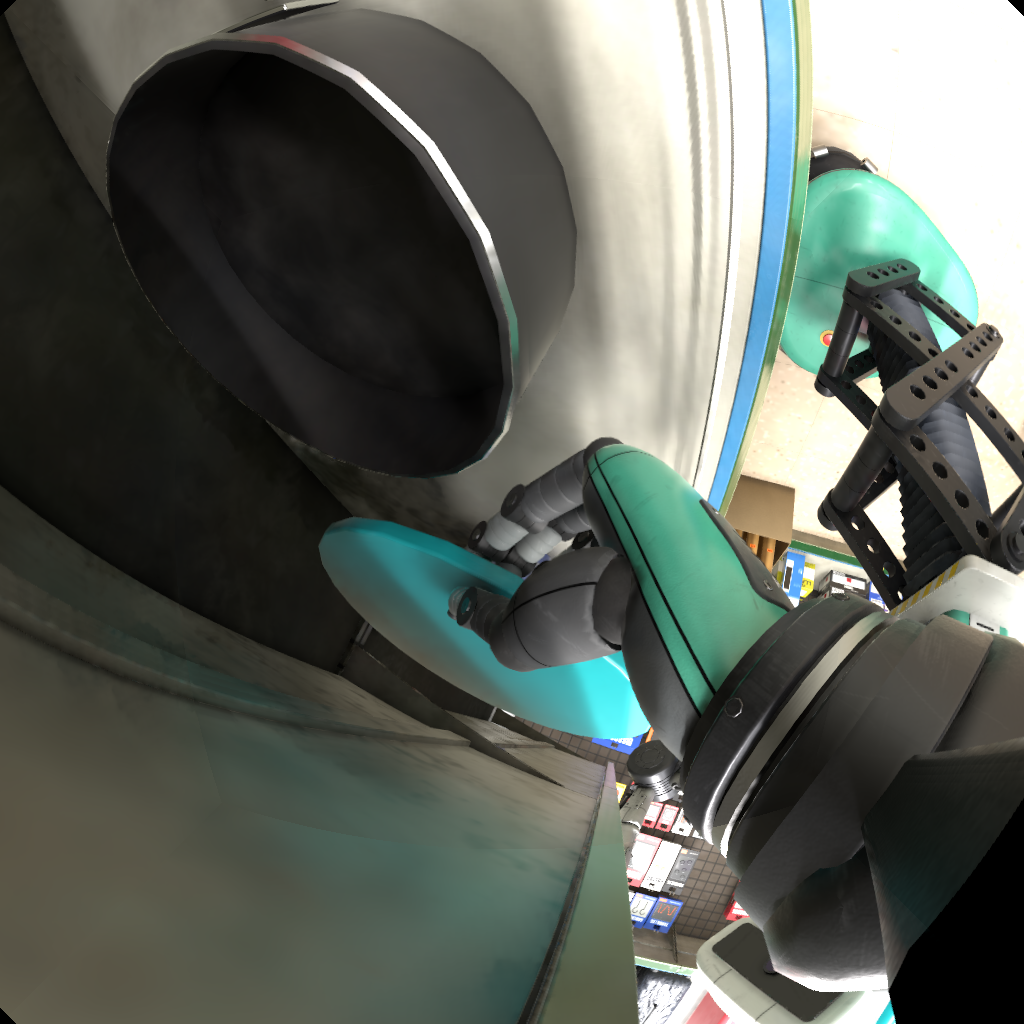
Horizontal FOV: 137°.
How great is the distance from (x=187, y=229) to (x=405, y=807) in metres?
0.368

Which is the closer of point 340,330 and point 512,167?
point 512,167

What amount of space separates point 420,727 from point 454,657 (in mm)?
269

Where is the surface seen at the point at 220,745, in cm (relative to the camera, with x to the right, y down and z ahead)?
(-13.3, 10.6, 14.4)

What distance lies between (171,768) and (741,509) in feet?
5.923

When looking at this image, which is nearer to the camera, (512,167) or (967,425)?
(512,167)

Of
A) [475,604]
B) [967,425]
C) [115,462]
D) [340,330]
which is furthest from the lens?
[967,425]

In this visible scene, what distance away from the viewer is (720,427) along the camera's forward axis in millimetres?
194

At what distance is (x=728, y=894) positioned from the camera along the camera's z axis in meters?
1.236

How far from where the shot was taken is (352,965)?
5.6cm

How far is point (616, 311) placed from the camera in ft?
0.541

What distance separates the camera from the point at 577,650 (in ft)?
0.341

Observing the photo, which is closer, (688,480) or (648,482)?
(648,482)

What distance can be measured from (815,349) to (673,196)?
3.265 ft

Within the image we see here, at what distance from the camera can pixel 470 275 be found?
0.172 metres

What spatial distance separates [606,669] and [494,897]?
0.377 ft

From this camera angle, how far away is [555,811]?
341 mm

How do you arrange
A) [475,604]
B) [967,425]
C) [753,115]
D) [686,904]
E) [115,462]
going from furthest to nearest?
[686,904] → [967,425] → [115,462] → [475,604] → [753,115]

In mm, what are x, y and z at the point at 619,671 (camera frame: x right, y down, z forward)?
(48, 71, 179)

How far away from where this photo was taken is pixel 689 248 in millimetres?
125

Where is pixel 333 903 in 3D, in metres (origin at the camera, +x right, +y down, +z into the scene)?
(-0.052, 0.114, 0.080)

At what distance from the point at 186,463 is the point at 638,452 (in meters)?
0.459

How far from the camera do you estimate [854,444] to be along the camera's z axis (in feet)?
3.959
